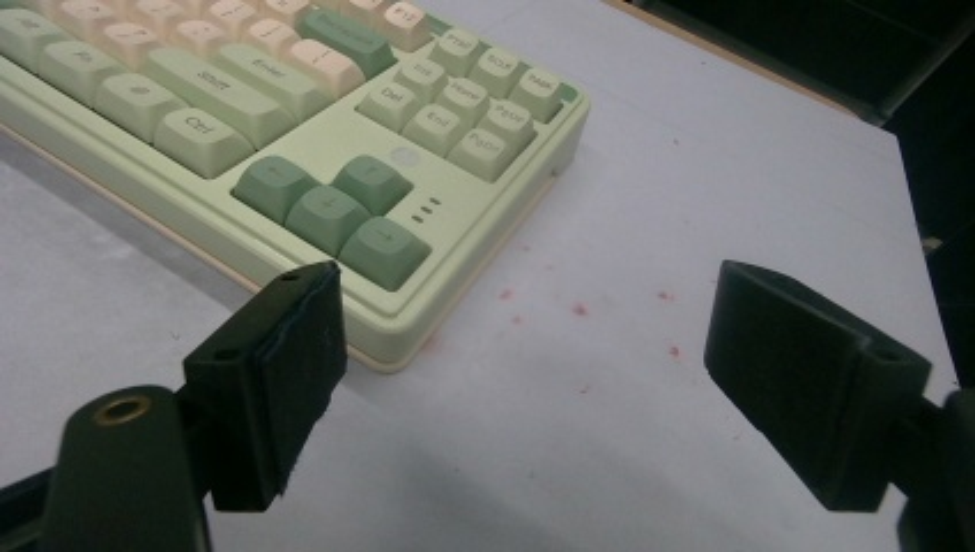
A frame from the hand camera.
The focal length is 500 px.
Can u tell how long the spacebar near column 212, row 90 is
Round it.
Approximately 5 cm
